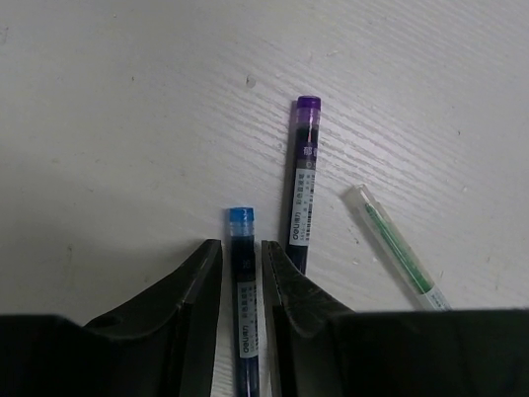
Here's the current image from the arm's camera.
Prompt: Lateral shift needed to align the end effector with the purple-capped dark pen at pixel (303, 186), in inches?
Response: Right: 1.0 in.

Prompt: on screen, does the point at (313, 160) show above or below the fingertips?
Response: Above.

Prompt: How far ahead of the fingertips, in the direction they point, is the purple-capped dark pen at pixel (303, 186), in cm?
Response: About 1.9 cm.

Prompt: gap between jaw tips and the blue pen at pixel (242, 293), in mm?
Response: About 18 mm.

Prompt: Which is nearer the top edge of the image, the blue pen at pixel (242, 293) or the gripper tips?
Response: The gripper tips.

